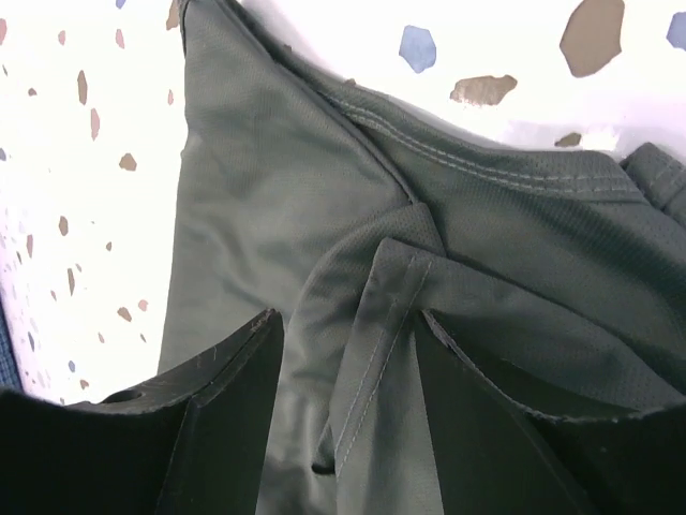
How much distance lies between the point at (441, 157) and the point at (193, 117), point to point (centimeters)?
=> Just about 10.2 cm.
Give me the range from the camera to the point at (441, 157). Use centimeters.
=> That's 12.7 cm.
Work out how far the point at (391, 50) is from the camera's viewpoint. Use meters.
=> 0.138 m.
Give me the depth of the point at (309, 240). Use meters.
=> It's roughly 0.162 m from the lens.
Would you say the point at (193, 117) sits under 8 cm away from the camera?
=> No
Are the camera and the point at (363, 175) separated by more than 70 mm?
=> Yes
